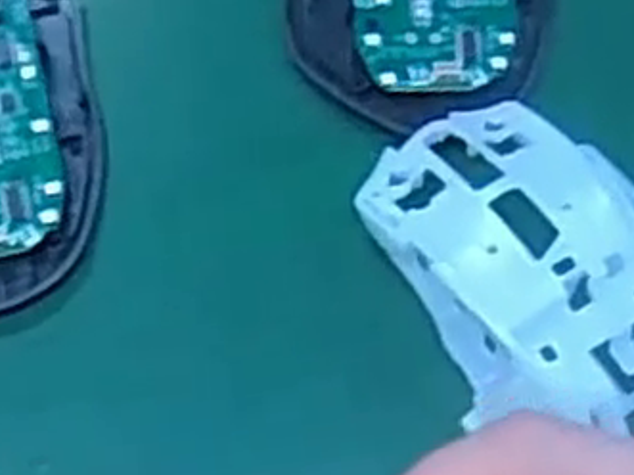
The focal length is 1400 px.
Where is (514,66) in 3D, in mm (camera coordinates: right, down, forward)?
(55, -48, 392)

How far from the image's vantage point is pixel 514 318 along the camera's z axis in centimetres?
33.3

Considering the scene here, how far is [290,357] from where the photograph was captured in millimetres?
399

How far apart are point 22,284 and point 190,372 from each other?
0.057m

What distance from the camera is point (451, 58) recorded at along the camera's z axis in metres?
0.392

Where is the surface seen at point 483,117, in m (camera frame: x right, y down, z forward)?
(0.045, -0.032, 0.380)

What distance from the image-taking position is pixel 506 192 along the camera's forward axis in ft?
1.152

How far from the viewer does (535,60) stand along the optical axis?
39.6 centimetres

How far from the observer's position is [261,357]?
0.400 meters

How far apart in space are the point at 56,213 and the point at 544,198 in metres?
0.129

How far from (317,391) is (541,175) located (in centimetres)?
9.0

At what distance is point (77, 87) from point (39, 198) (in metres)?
0.037

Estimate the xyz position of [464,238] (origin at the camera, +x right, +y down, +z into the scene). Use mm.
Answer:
(37, 0, 347)

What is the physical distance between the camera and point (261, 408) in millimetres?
391

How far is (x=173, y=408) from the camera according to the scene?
393mm

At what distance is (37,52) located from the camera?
1.297ft
